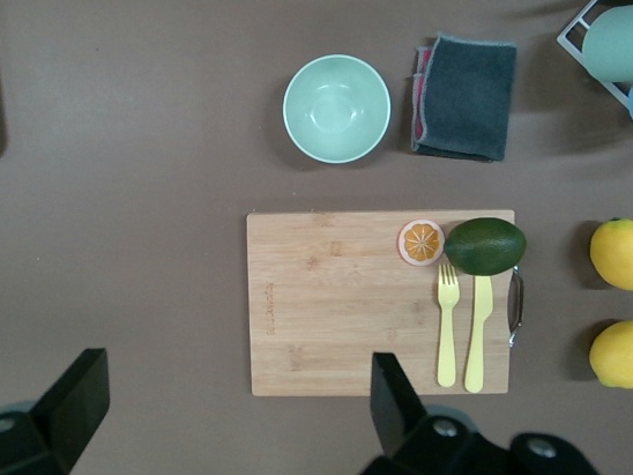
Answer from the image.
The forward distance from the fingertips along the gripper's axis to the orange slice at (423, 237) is 37.9 centimetres.
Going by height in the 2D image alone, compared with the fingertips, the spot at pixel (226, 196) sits higher.
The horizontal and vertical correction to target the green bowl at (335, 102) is 8.9 centimetres right and 13.2 centimetres up.
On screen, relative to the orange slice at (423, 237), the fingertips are lower.
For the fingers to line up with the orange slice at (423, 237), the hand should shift 19.8 centimetres right.
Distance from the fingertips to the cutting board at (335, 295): 41.2 centimetres.
